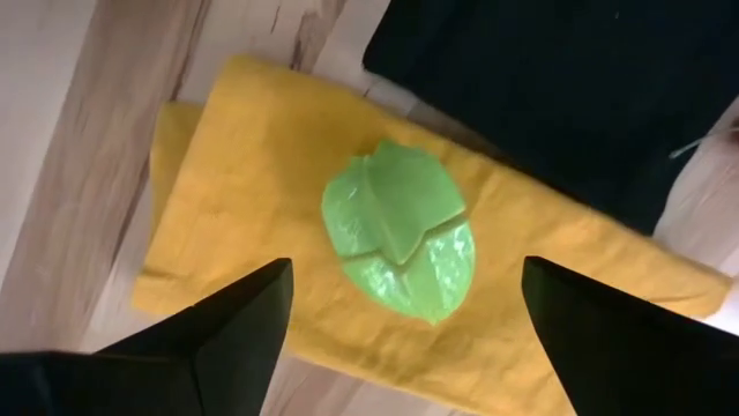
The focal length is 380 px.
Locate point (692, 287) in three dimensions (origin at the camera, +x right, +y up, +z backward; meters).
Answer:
(0.138, -0.035, -0.163)

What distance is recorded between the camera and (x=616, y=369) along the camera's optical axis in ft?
0.230

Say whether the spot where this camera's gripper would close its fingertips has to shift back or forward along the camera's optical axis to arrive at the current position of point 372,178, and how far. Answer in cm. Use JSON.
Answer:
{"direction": "forward", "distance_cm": 2.4}

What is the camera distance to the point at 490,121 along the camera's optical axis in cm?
15.0

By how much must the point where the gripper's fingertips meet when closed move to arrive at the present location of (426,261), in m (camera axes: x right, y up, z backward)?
(0.007, -0.001, -0.028)

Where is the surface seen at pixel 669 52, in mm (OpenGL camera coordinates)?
(113, 60, -143)

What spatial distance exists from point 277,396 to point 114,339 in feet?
0.288

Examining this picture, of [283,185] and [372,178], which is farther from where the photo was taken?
[283,185]

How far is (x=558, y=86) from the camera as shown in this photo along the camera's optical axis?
0.144 metres

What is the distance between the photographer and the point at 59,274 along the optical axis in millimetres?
179

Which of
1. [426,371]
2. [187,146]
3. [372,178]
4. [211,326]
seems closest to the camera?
[211,326]

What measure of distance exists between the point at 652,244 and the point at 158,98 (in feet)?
0.730

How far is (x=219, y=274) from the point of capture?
0.550ft

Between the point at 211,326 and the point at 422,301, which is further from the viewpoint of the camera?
the point at 422,301

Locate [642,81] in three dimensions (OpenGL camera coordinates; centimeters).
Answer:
(10.4, 5.0, -14.5)

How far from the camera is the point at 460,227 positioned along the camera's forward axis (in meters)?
0.135

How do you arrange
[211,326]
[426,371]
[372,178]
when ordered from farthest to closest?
1. [426,371]
2. [372,178]
3. [211,326]

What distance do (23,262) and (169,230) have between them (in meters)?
0.086

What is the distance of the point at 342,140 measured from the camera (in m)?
0.158

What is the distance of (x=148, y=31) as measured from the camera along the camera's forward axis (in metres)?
0.152

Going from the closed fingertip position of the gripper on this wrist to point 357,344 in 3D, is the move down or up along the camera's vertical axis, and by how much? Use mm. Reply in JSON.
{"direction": "down", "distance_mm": 45}

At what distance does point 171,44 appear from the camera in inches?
6.03

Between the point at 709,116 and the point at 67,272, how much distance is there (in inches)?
11.59

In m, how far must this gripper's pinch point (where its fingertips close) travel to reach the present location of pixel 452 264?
0.035

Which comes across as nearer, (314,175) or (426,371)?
(314,175)

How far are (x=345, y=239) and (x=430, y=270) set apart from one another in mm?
33

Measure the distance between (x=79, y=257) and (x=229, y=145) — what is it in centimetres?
10.0
